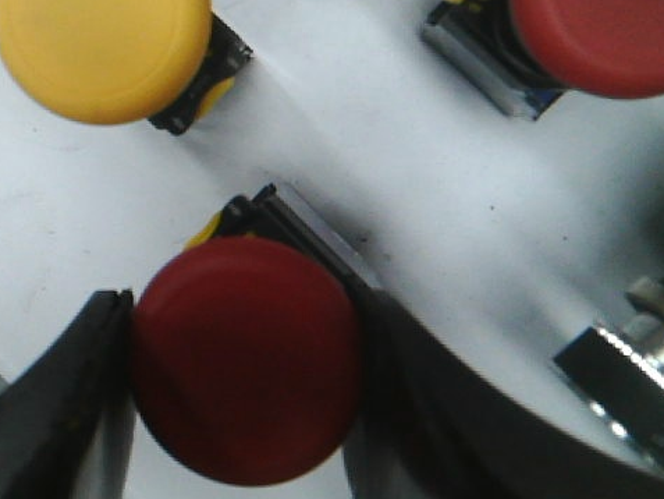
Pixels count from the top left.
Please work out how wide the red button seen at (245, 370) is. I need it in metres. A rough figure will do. roughly 0.04 m
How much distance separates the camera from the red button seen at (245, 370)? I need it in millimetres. The camera is 107 mm from the red button seen at (245, 370).
